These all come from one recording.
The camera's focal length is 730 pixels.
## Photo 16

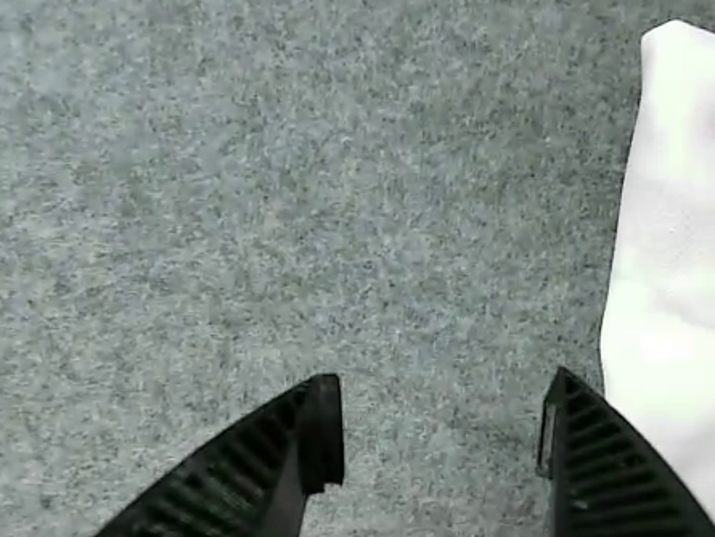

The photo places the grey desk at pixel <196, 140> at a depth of 7.8 inches.
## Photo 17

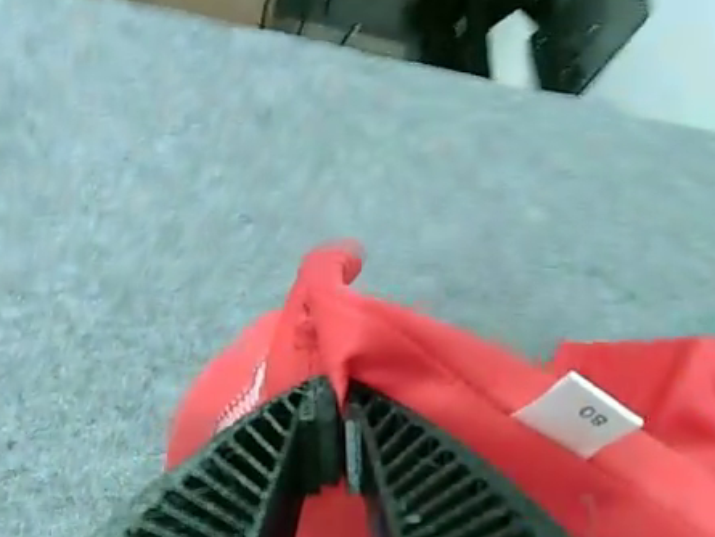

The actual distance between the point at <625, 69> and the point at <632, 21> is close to 2.5 inches.
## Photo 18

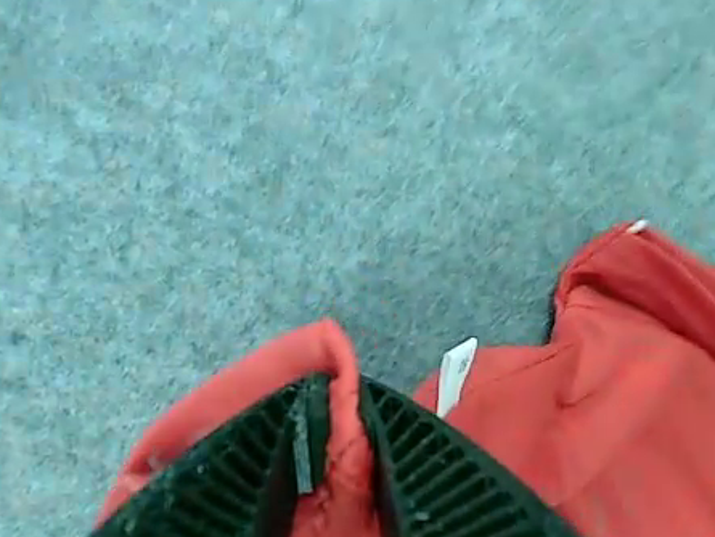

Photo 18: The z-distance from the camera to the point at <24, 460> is 8.6 inches.
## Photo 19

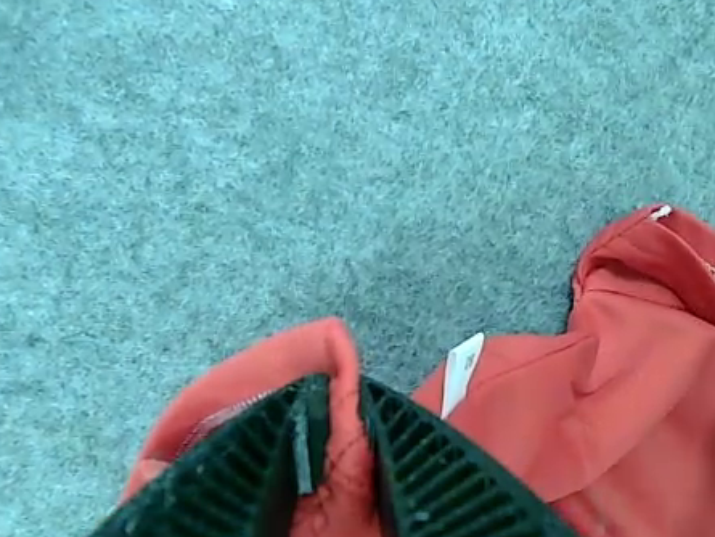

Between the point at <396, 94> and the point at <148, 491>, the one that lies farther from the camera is the point at <396, 94>.
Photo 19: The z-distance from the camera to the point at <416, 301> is 9.3 inches.
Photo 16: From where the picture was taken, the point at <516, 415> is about 8.0 inches away.
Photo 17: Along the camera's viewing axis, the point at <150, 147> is 17.3 inches out.
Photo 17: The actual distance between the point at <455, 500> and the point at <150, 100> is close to 16.0 inches.
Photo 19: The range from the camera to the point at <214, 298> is 8.8 inches.
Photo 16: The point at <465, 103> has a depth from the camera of 7.7 inches.
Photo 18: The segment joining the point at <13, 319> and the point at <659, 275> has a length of 7.7 inches.
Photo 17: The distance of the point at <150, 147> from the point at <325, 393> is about 13.7 inches.
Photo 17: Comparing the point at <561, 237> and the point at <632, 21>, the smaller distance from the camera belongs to the point at <561, 237>.
